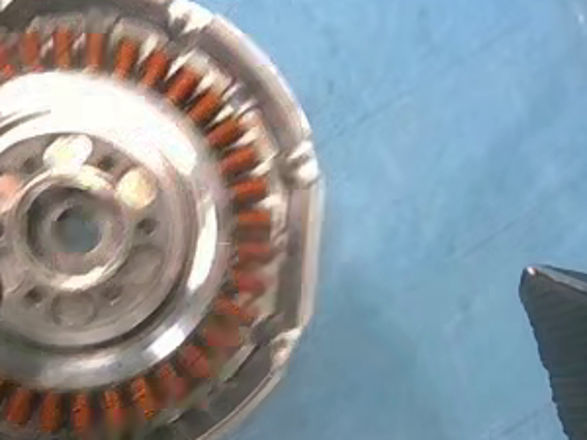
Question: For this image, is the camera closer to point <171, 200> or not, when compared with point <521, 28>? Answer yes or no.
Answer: yes

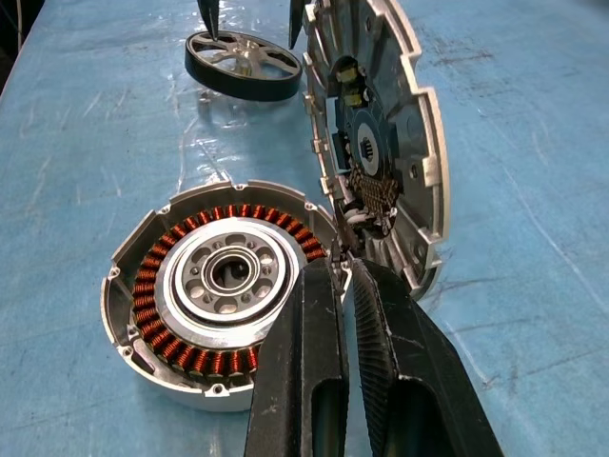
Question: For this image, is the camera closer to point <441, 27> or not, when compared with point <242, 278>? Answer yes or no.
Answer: no

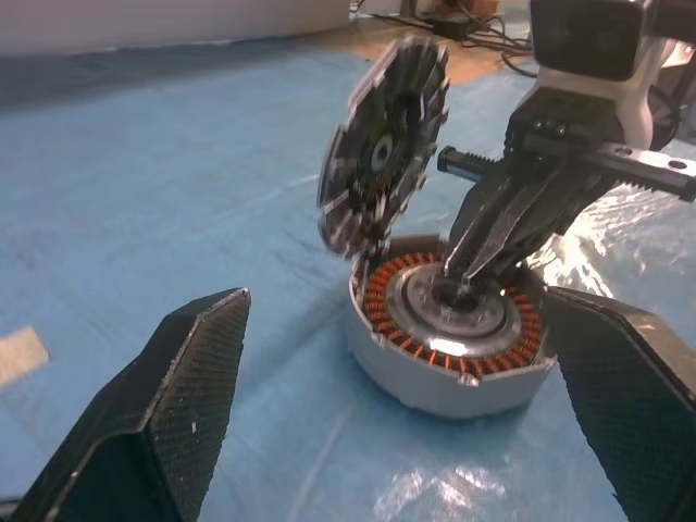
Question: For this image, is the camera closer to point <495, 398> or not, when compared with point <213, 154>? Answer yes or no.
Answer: yes

